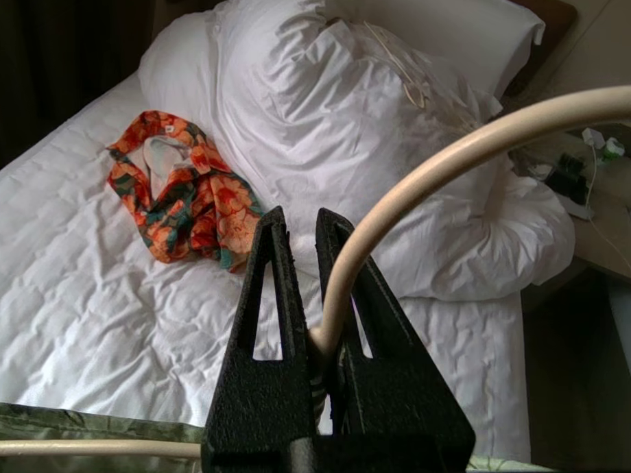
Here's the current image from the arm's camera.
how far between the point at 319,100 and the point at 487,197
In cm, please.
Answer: 44.3 centimetres
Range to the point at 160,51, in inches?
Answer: 42.7 inches
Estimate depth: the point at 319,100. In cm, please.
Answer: 84.2 centimetres
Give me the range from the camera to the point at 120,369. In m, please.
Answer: 0.672 metres
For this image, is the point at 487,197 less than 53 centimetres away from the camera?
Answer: No
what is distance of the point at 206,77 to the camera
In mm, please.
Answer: 989 millimetres
